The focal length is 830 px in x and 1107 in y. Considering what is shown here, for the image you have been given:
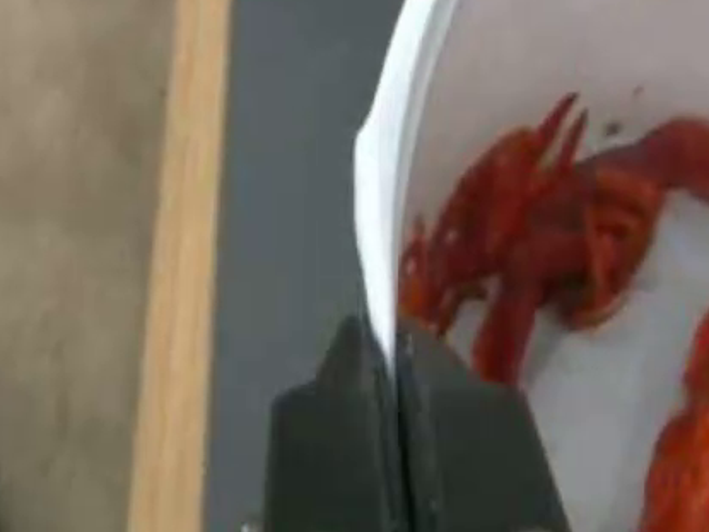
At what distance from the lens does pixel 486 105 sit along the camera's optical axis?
0.650 ft

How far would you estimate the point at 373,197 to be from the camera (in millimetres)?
139

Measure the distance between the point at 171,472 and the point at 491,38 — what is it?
0.140 metres

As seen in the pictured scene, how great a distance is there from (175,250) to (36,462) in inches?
33.96

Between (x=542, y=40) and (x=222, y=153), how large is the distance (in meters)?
0.134

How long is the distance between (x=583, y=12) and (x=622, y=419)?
78mm

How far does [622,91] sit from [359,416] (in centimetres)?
13.2

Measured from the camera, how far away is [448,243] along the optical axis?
0.202 metres

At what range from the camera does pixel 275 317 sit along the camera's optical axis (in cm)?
27.3

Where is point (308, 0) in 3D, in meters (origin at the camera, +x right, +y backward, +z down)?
(-0.018, -0.322, -0.077)

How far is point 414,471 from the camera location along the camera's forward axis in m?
0.108

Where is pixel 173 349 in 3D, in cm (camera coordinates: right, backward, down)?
(-6.0, -27.0, 2.1)

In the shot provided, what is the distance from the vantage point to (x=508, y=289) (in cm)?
20.7

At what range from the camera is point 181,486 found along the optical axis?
253 mm

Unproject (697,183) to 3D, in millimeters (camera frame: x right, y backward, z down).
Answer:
(91, -224, -16)

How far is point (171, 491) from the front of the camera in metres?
0.253

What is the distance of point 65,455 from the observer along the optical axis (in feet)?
3.457
